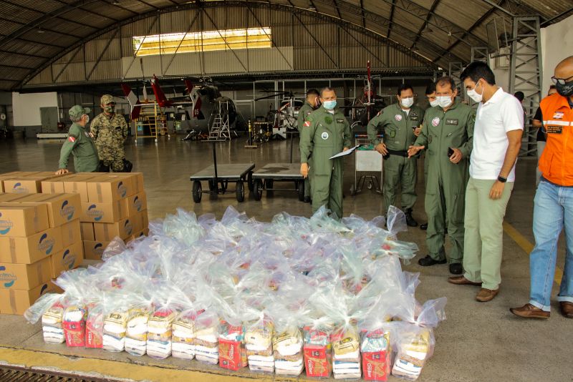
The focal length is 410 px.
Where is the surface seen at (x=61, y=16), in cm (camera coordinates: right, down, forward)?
(-1181, -917, 2159)

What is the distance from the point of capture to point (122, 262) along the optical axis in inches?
104

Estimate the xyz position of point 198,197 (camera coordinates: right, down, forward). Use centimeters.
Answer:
(-145, 10, 675)

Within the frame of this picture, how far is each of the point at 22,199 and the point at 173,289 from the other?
1.64m

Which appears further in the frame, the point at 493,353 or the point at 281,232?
the point at 281,232

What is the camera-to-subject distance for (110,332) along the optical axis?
92.1 inches

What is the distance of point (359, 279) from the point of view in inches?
98.1

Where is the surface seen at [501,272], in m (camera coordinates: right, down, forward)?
(1.86, 0.71, 3.54)

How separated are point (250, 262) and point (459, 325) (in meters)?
1.41

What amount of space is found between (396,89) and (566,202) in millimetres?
23330

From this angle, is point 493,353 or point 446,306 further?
point 446,306

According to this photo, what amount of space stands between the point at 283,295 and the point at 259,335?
0.25 m

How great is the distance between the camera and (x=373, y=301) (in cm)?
219

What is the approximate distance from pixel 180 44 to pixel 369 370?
83.8 ft

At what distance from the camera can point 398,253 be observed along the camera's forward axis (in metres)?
2.92

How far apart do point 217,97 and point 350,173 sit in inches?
490

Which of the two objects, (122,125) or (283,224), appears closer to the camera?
(283,224)

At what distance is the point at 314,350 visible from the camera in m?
2.08

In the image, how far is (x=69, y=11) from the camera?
21.4m

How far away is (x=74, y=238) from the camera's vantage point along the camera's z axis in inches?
128

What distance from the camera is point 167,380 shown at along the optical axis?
6.96 ft

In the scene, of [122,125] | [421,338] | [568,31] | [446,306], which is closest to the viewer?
[421,338]

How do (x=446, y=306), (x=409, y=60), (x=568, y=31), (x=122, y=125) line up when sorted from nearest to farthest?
(x=446, y=306), (x=122, y=125), (x=568, y=31), (x=409, y=60)
